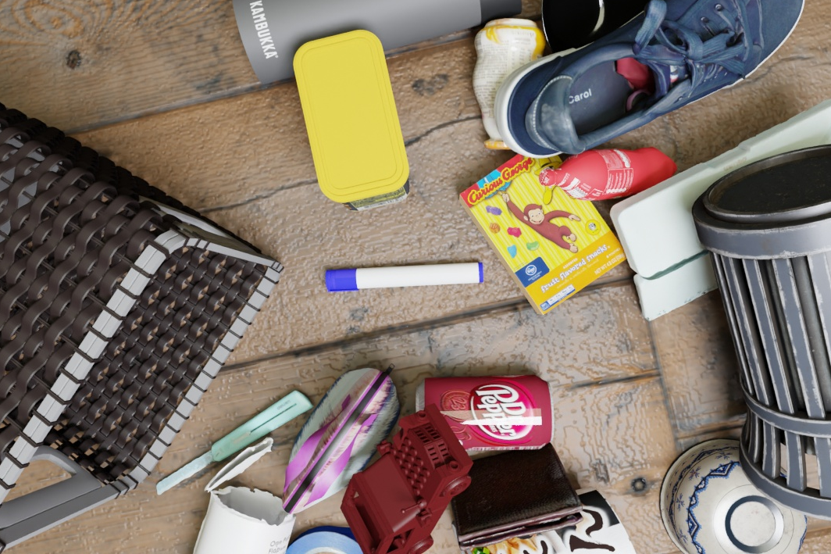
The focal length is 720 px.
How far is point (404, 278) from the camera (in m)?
0.64
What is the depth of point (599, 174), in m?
0.58
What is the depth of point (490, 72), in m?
0.60
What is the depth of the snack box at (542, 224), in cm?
63.3
